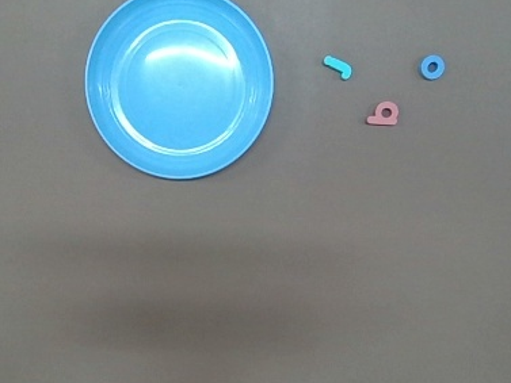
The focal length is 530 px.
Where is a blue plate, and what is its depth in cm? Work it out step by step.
Location: (178, 76)
Edges: (86, 81), (273, 81)
Size in the image = 273 - 86 = 187 px
Real size ~ 19.7 cm
Distance = focal length * real size / size in the image = 530 * 19.7 / 187 = 55.8 cm
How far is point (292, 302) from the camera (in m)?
0.618
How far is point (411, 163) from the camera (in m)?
0.585
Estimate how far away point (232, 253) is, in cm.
60.7
